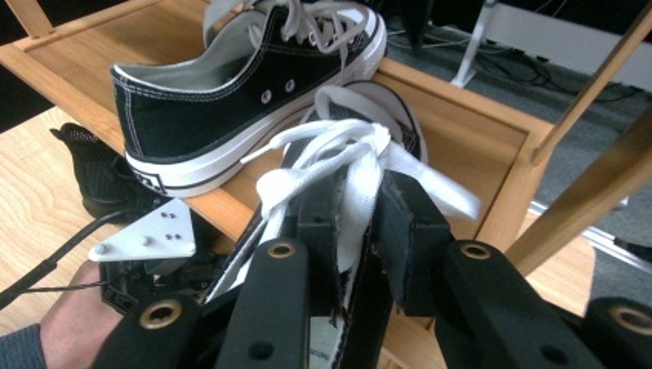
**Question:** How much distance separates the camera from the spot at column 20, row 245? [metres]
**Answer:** 0.397

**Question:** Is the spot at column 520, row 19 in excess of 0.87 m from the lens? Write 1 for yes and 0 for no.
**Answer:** 1

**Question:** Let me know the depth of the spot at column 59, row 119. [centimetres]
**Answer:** 53.5

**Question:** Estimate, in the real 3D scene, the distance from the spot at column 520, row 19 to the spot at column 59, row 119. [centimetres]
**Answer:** 163.2

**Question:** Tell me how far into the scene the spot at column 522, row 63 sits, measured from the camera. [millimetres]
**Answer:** 1803

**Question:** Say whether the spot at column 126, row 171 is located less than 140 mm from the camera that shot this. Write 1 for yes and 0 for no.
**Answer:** 0

